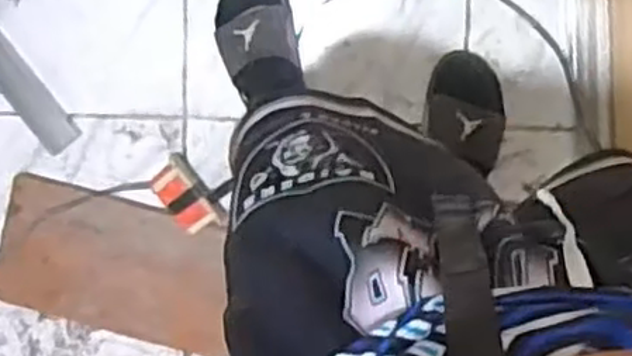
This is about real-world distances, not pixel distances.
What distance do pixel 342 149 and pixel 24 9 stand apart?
74.3cm

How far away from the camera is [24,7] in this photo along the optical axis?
1219mm

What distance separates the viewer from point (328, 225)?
0.533m

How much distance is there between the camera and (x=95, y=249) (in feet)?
4.127

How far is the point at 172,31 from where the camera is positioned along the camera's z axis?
121.2cm

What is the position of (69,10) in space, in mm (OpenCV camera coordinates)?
(-342, -232, 1220)

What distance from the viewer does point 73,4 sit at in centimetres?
121.8

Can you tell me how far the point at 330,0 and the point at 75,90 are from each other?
0.375 m

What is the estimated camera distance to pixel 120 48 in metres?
1.225

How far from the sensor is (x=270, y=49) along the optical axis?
3.854 feet

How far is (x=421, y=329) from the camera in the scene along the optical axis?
16.55 inches

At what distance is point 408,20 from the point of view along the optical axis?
1191mm

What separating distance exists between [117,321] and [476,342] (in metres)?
0.979

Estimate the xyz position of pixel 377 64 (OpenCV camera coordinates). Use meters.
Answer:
(0.083, -0.155, 1.203)

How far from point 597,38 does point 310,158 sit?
64.5 cm

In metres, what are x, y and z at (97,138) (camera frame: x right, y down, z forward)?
(-0.303, -0.056, 1.238)
